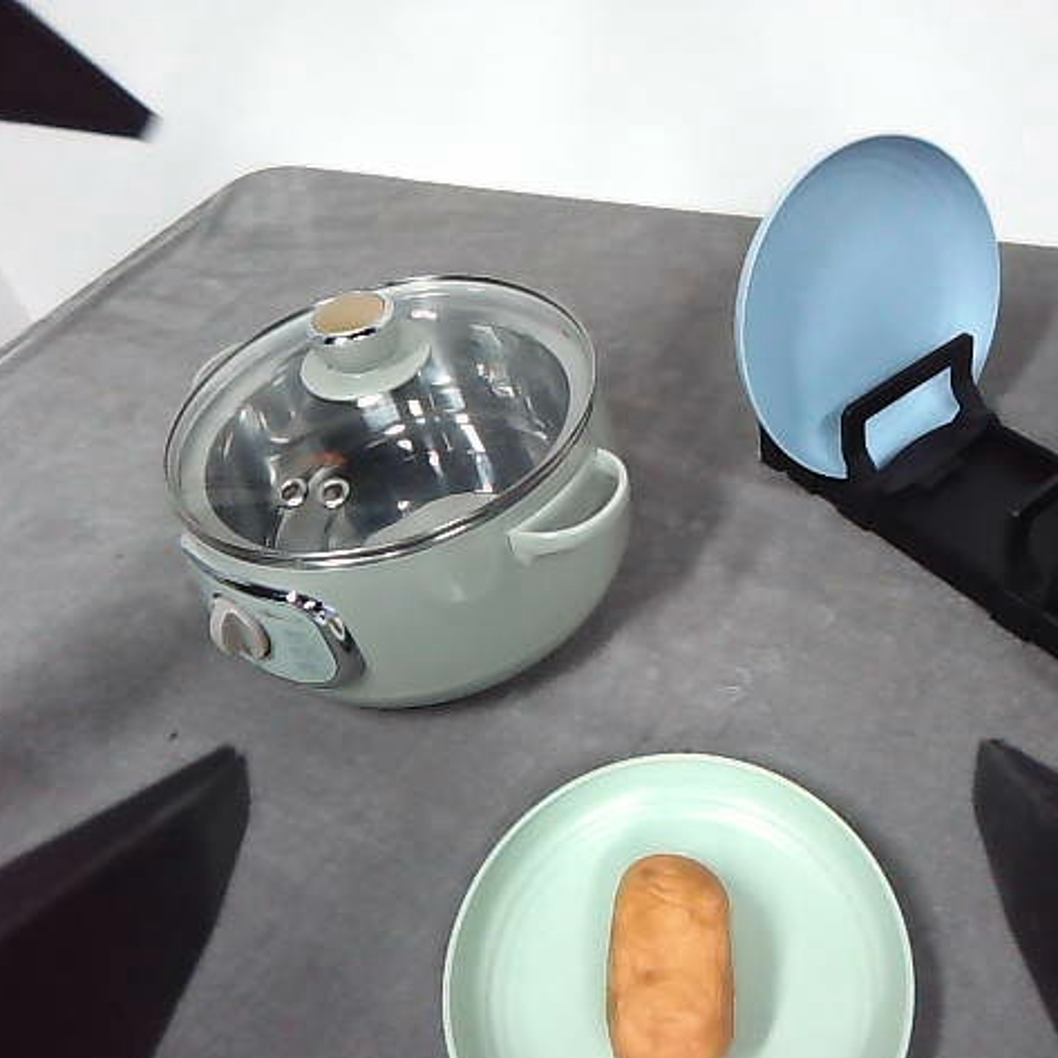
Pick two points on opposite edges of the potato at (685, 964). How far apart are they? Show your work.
Physical span ≈ 5.0 cm
Opposite edges: (609, 964), (732, 964)
Apparent span = 732 − 609 = 123 px
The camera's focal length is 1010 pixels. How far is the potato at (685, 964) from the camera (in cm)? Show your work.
Distance from the camera = focal length × physical span / apparent span = 1010 × 5.0 / 123 = 41.1 cm
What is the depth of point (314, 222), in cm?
102.4
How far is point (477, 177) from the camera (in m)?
1.027
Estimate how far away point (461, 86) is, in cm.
96.0
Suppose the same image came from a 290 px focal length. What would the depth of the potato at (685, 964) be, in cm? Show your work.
Distance from the camera = focal length × physical span / apparent span = 290 × 5.0 / 123 = 11.8 cm
